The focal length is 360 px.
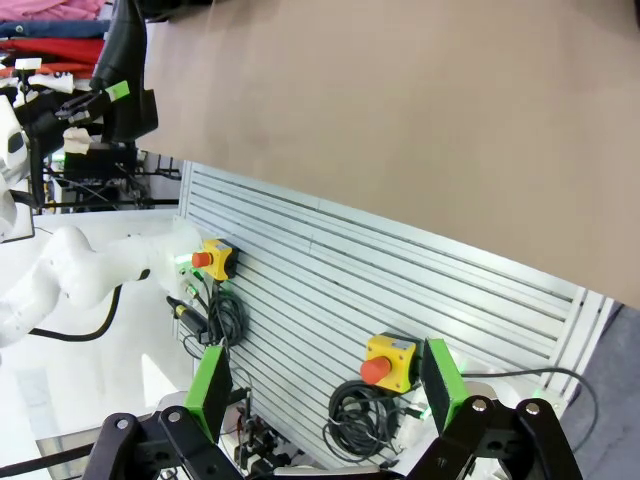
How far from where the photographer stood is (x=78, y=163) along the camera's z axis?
246.0 cm

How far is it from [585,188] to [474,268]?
23.7cm

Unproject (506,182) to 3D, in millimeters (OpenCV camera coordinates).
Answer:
(198, -69, 349)

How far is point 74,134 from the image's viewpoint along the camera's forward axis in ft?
5.071

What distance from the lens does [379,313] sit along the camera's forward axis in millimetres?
628

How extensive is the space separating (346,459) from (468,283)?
45.2 cm

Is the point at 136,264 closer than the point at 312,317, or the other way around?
the point at 312,317

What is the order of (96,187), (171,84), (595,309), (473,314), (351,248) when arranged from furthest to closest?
(96,187), (171,84), (351,248), (473,314), (595,309)

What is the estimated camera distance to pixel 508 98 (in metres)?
0.333

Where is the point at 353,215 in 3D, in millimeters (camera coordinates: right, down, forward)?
(59, -56, 643)

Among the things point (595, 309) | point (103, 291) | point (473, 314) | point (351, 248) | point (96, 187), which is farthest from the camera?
point (96, 187)

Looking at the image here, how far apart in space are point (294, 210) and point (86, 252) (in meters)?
0.471

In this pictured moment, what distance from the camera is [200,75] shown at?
68.3 centimetres

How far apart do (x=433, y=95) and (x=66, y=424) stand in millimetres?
1626

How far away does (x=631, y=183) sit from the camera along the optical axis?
0.852 feet

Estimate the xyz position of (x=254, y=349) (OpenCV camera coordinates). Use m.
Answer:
(-0.164, 0.255, 0.872)

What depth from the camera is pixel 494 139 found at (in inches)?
13.80

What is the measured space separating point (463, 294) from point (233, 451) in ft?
2.321

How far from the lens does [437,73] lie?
0.380 metres

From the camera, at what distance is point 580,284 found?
306 millimetres

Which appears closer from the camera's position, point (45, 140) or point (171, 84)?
point (45, 140)

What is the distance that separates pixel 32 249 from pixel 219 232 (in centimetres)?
65.4

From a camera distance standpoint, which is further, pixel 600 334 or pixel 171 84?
pixel 171 84
